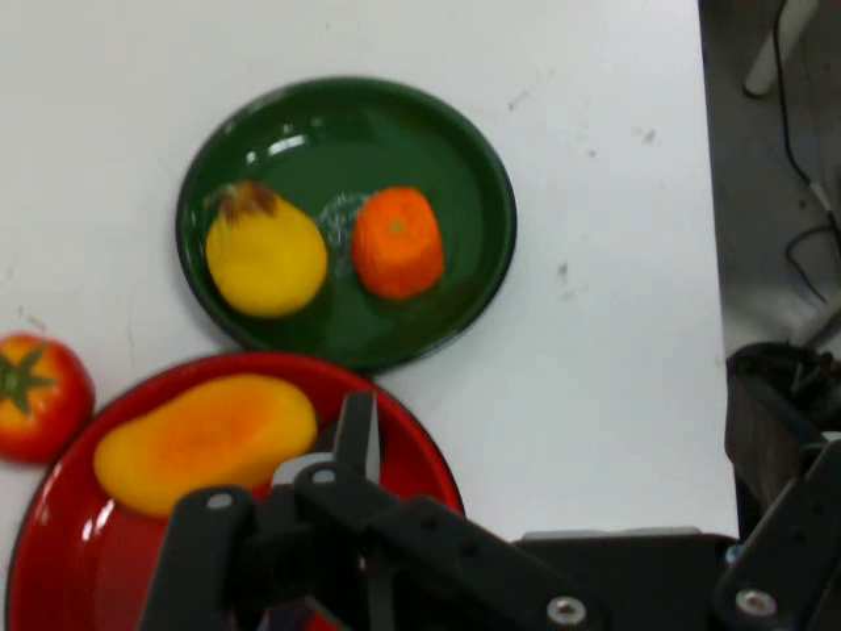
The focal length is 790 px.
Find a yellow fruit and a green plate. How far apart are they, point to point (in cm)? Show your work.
Yellow fruit: pixel (264, 249), depth ≈ 46.6 cm
Green plate: pixel (329, 141), depth ≈ 57.9 cm
Difference across the image ≈ 9.1 cm
Depth difference = 57.9 - 46.6 = 11.3 cm
Distance = √(difference across the image² + depth difference²) = √(9.1² + 11.3²) = 14.5 cm
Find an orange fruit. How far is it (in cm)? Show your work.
Position in the image: (396, 242)
Edges: (377, 193), (413, 293)
Apparent size = √((413 - 377)² + (293 - 193)²) = 106 px
True size ≈ 6.9 cm
Distance = focal length × true size / apparent size = 790 × 6.9 / 106 = 51.4 cm
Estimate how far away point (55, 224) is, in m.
0.546
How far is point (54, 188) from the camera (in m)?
0.558
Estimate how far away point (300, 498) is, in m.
0.133
